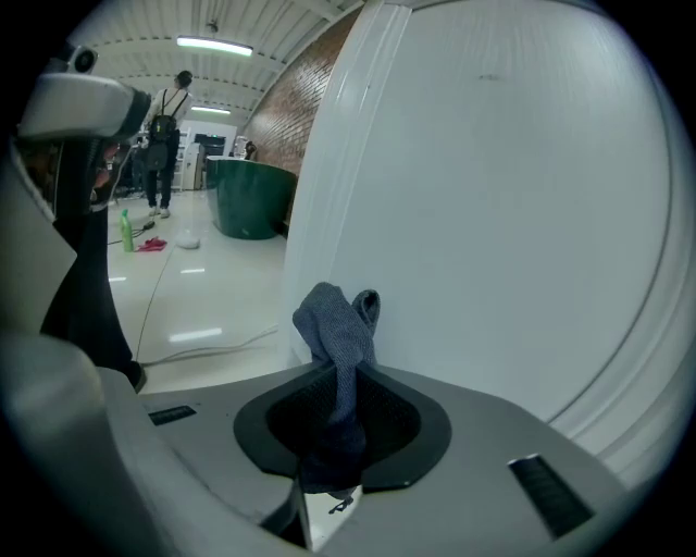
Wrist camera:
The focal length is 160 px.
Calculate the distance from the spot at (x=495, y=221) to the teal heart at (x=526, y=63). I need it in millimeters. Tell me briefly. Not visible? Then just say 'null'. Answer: null
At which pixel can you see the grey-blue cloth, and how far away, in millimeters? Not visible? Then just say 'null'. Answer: (x=339, y=321), 109 millimeters
